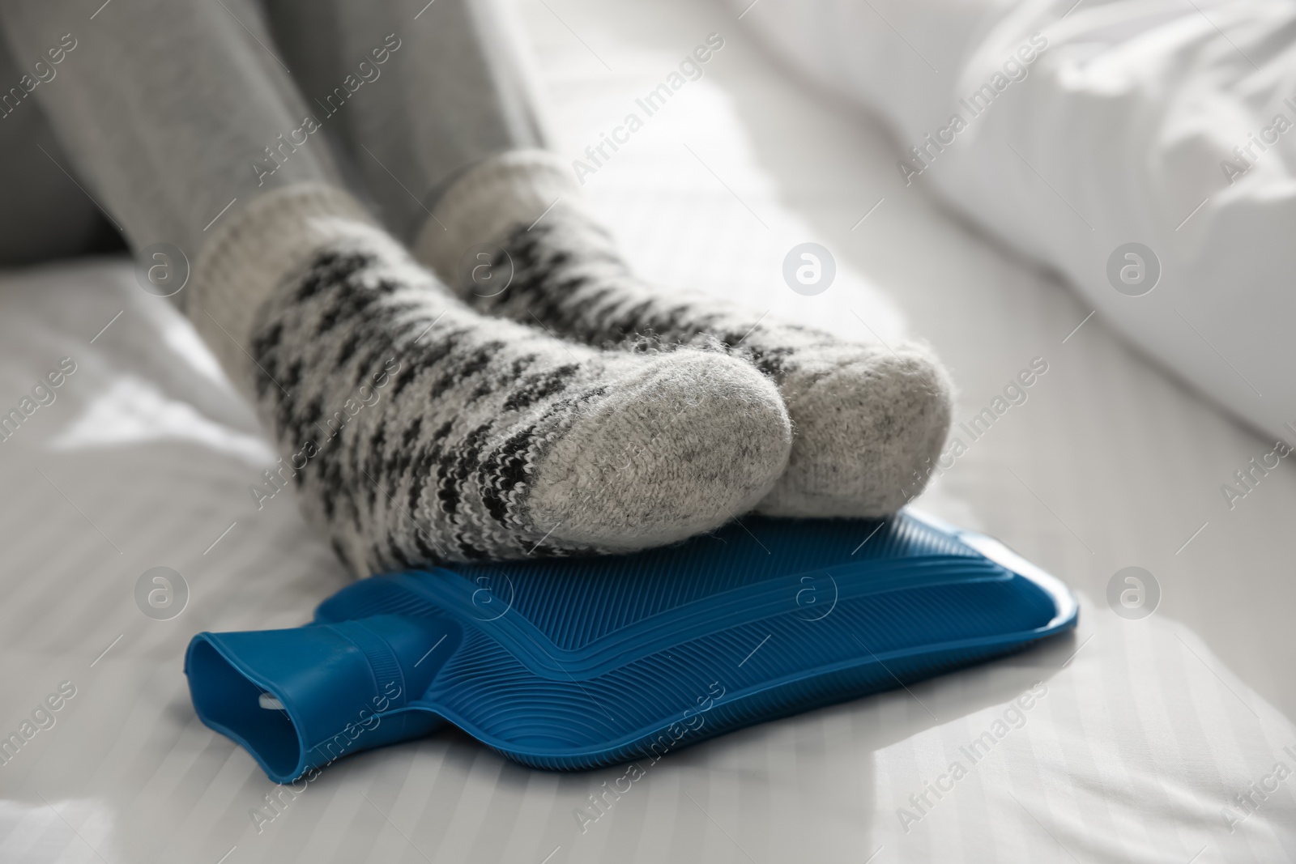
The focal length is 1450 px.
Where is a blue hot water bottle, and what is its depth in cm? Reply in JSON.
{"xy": [626, 640], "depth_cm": 47.1}
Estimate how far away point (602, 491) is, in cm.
45.6
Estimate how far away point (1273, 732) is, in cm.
48.1
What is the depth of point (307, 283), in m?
0.593
